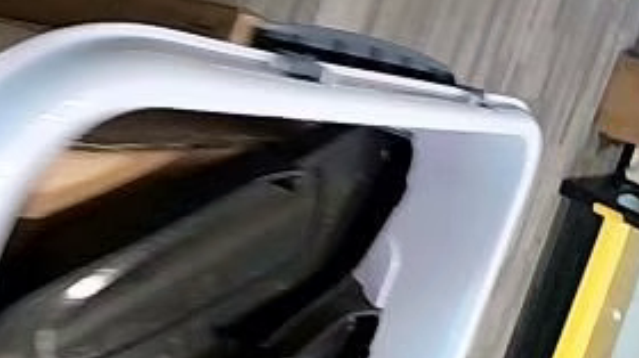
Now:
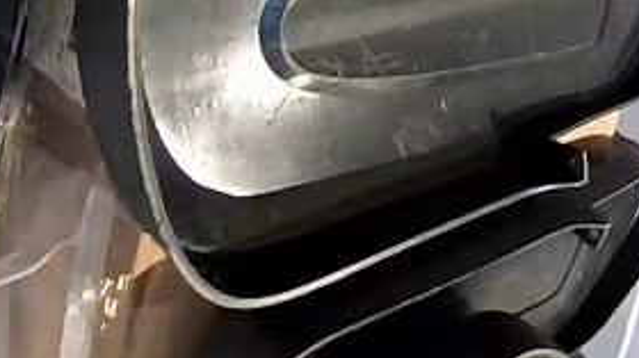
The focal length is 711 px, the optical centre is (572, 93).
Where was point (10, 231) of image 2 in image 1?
out of view
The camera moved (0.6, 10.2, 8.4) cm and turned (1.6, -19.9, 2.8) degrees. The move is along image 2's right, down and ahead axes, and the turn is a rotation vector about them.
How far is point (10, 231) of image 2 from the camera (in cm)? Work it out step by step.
In image 1: out of view, so can't triangulate
Depth by eye ≈ 24.5 cm
